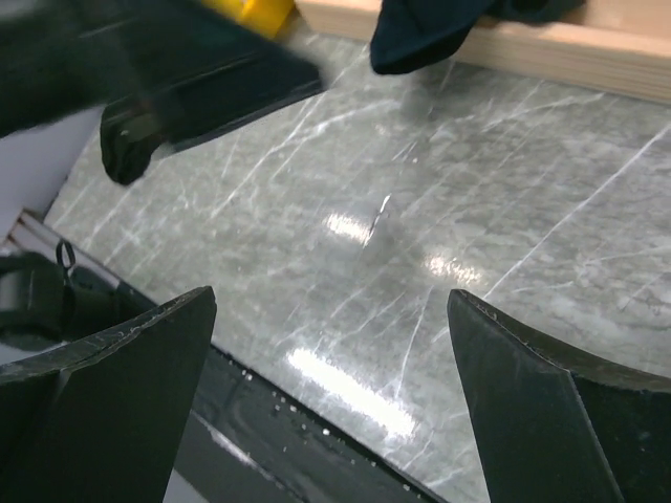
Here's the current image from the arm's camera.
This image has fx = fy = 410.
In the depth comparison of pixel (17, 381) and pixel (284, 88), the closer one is pixel (17, 381).
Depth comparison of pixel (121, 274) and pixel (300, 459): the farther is pixel (121, 274).
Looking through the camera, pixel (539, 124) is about thirty-seven centimetres away.
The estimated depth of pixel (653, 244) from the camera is thirty-one centimetres.
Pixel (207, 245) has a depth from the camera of forty-eight centimetres.
